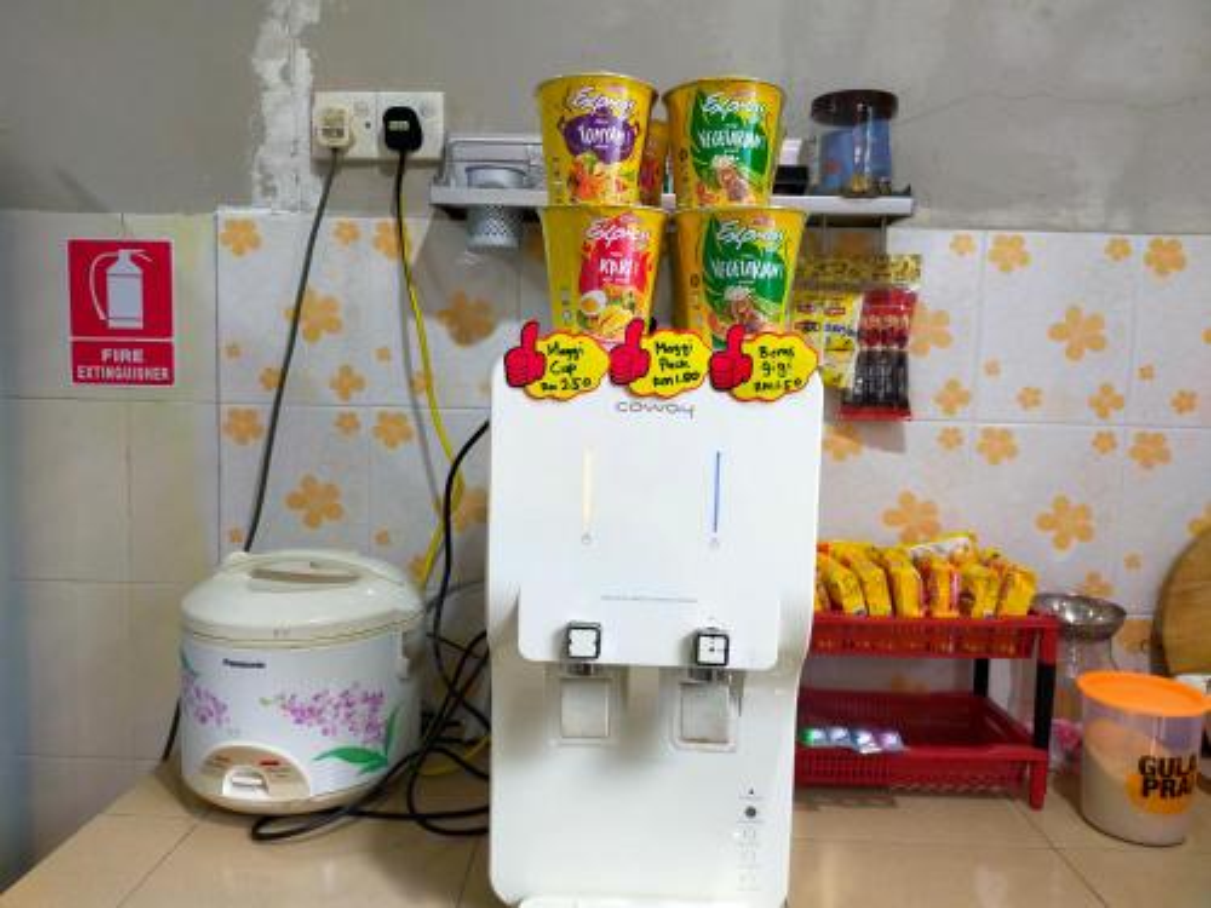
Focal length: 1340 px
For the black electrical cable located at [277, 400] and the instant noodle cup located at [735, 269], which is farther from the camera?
That would be the black electrical cable.
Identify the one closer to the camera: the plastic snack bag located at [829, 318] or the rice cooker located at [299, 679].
The rice cooker.
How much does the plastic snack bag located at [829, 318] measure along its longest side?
It's 14.1 cm long.
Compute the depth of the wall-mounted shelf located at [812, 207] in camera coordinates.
Roughly 138.3 cm from the viewpoint.
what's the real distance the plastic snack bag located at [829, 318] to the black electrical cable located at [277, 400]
Straight line: 62.5 cm.
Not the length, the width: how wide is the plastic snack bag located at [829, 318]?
roughly 7.9 cm
